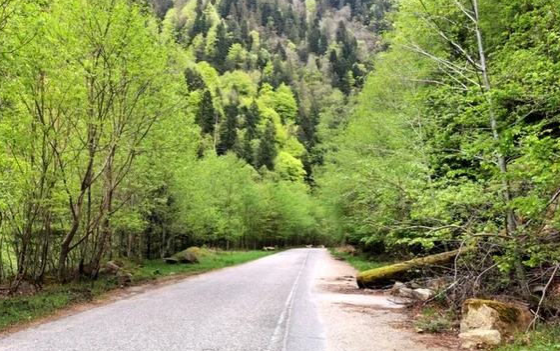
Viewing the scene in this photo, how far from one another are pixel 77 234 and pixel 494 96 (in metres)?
17.6

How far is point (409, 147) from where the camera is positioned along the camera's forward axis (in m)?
15.9

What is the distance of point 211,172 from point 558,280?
28.6 metres

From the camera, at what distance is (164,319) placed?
934cm

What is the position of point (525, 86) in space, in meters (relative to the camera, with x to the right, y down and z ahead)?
(4.90, -1.78, 8.23)

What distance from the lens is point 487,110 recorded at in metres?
7.96

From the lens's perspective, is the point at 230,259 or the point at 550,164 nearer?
the point at 550,164

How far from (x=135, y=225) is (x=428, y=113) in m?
13.1

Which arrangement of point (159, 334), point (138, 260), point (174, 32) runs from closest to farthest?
point (159, 334) < point (174, 32) < point (138, 260)

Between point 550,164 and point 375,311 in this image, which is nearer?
point 550,164

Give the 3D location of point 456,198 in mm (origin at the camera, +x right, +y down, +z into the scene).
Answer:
(3608, 468, 8401)

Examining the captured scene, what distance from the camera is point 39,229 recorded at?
1488 cm

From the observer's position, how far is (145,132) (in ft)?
50.9

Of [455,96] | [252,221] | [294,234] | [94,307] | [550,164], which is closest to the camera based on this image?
[550,164]

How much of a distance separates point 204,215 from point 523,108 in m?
23.1

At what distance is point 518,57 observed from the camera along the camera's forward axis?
332 inches

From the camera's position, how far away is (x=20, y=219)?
12.3m

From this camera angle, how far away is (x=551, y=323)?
808 cm

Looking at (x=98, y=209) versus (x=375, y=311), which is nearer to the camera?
(x=375, y=311)

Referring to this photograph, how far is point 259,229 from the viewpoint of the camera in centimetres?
5822

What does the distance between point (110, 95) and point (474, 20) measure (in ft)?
40.0

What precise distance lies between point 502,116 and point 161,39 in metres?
12.7

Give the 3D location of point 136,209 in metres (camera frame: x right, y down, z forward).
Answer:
(-7.19, 1.70, 19.47)
